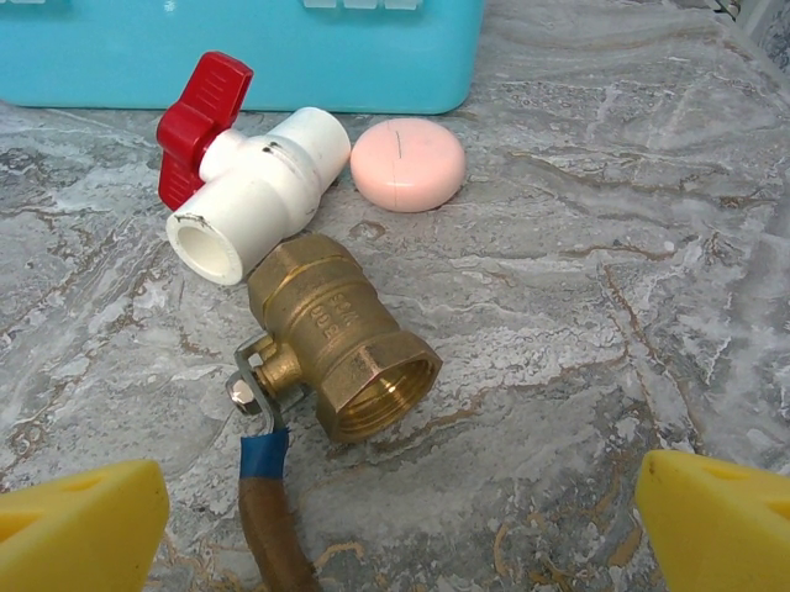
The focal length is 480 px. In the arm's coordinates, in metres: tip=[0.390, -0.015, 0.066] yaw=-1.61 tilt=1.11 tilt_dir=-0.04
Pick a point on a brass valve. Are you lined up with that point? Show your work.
Brass valve: pixel (341, 339)
Going straight down, the gripper lands at: (402, 537)
Gap right in the picture ≈ -0.016 m
Gap up in the picture ≈ 0.042 m
Picture right, in the arm's axes = (cos(yaw), sin(yaw)) = (cos(-1.61), sin(-1.61)) = (-0.039, -0.999)
Picture up, in the arm's axes = (-sin(yaw), cos(yaw)) = (0.999, -0.039)
Move = gap right × picture right + gap up × picture up = -0.016 × (-0.039, -0.999) + 0.042 × (0.999, -0.039) = (0.043, 0.014) m
Target = tip + move = (0.390, -0.015) + (0.043, 0.014) = (0.433, -0.001) m
Distance to move = √(0.043² + 0.014²) = 0.045 m
Lined up (within 0.02 m)? 0.045 ≥ 0.02, so no
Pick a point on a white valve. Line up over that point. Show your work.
White valve: pixel (254, 185)
Going straight down, the gripper lands at: (402, 537)
Gap right in the picture ≈ -0.049 m
Gap up in the picture ≈ 0.102 m
Picture right, in the arm's axes = (cos(yaw), sin(yaw)) = (cos(-1.61), sin(-1.61)) = (-0.039, -0.999)
Picture up, in the arm's axes = (-sin(yaw), cos(yaw)) = (0.999, -0.039)
Move = gap right × picture right + gap up × picture up = -0.049 × (-0.039, -0.999) + 0.102 × (0.999, -0.039) = (0.104, 0.045) m
Target = tip + move = (0.390, -0.015) + (0.104, 0.045) = (0.494, 0.030) m
Distance to move = √(0.104² + 0.045²) = 0.113 m
Lined up before moving (within 0.02 m)? 0.113 ≥ 0.02, so no
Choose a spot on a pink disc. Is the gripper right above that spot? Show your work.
Pink disc: pixel (409, 163)
Going straight down, the gripper lands at: (402, 537)
Gap right in the picture ≈ 0.006 m
Gap up in the picture ≈ 0.134 m
Picture right, in the arm's axes = (cos(yaw), sin(yaw)) = (cos(-1.61), sin(-1.61)) = (-0.039, -0.999)
Picture up, in the arm's axes = (-sin(yaw), cos(yaw)) = (0.999, -0.039)
Move = gap right × picture right + gap up × picture up = 0.006 × (-0.039, -0.999) + 0.134 × (0.999, -0.039) = (0.134, -0.011) m
Target = tip + move = (0.390, -0.015) + (0.134, -0.011) = (0.524, -0.026) m
Distance to move = √(0.134² + (-0.011)²) = 0.134 m
Lined up (within 0.02 m)? 0.134 ≥ 0.02, so no
